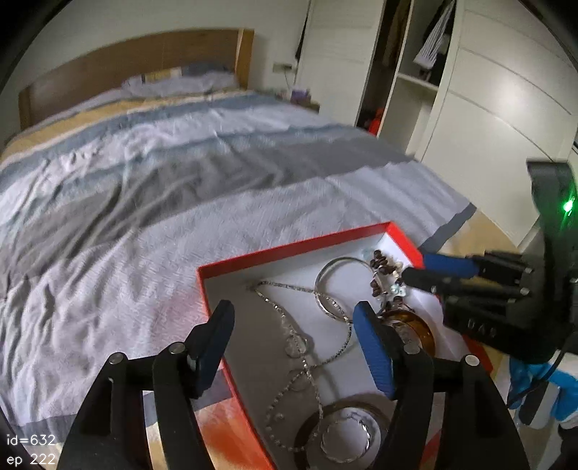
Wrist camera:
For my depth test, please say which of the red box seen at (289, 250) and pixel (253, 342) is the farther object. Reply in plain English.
The more distant is the red box seen at (289, 250).

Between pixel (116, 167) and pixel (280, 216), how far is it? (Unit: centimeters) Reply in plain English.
Estimated: 36.0 cm.

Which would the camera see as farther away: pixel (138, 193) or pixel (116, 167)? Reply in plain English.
Pixel (116, 167) is more distant.

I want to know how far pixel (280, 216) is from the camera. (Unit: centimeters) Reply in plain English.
Estimated at 26.0 cm.

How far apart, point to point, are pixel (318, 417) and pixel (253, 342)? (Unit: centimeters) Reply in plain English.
Around 7.8 cm, point to point.

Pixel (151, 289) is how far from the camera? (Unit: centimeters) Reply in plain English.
I'd say 17.1 cm.

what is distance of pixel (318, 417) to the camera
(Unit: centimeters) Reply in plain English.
I'd estimate 12.5 cm.

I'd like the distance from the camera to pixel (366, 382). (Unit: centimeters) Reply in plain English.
Approximately 14.9 cm.

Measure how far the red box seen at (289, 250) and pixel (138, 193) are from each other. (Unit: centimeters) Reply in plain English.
About 25.1 cm apart.

